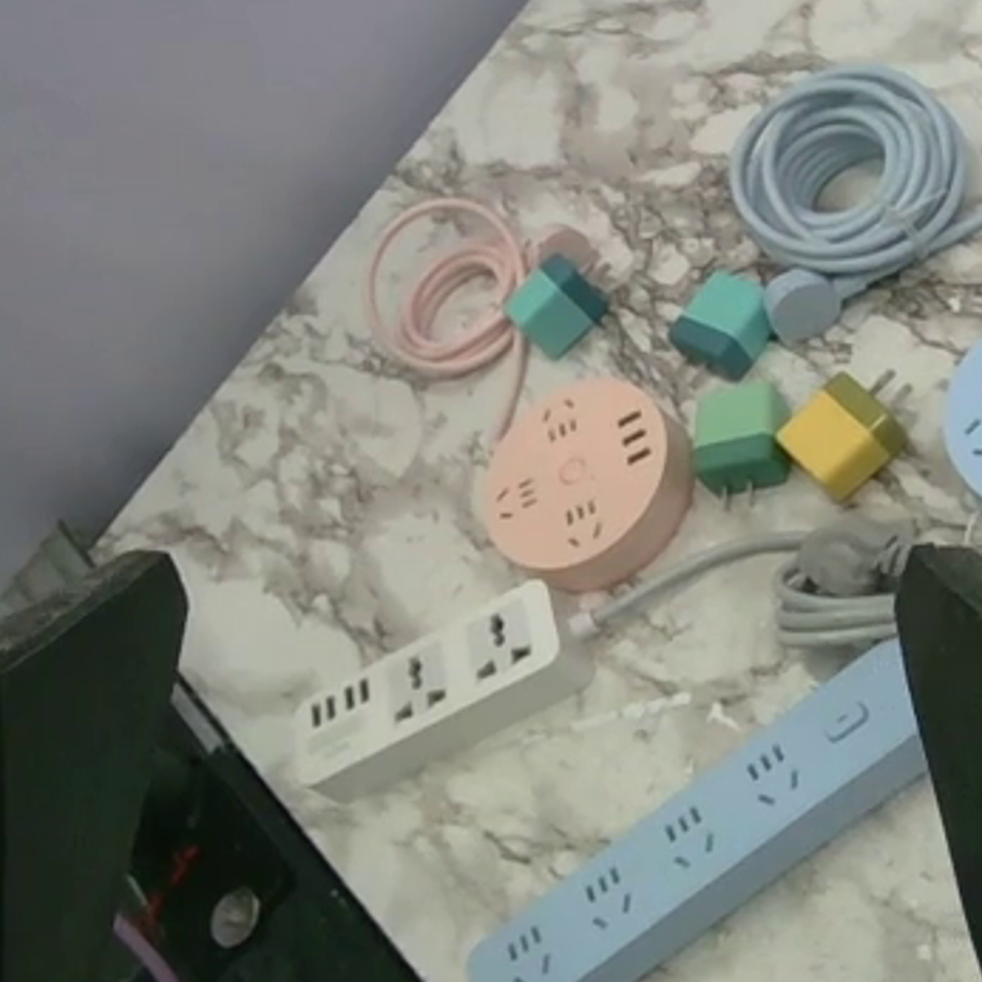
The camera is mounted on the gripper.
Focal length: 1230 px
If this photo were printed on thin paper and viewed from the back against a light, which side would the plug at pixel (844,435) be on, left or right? left
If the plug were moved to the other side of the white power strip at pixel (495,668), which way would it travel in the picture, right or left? left
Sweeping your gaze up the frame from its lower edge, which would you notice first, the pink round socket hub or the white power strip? the white power strip
